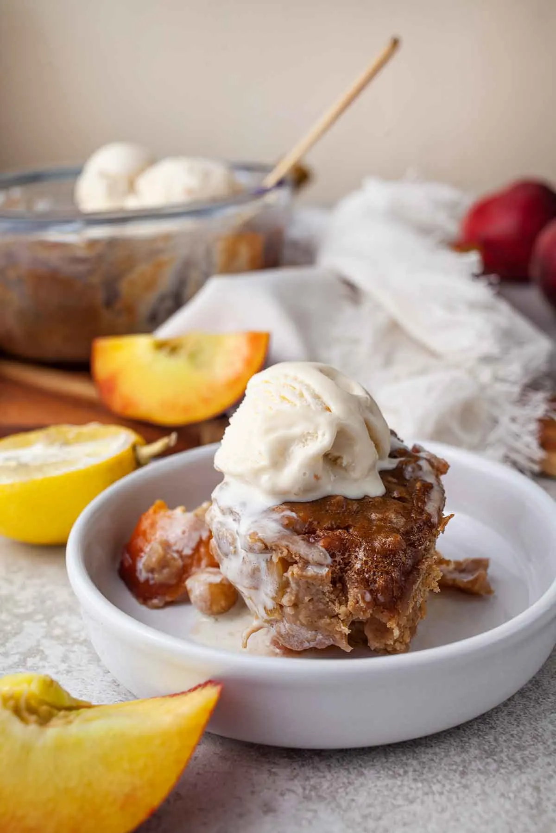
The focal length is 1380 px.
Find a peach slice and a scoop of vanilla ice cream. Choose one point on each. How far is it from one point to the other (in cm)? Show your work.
Peach slice: at (176, 374), depth: about 58.0 cm
Scoop of vanilla ice cream: at (304, 437), depth: about 39.1 cm
Difference in the image plane: about 5.5 cm
Depth difference = 58.0 - 39.1 = 18.9 cm
Distance = sqrt(difference in the image plane^2 + depth difference^2) = sqrt(5.5^2 + 18.9^2) = 19.7 cm
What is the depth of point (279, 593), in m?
0.381
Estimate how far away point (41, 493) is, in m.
0.467
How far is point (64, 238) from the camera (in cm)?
62.1
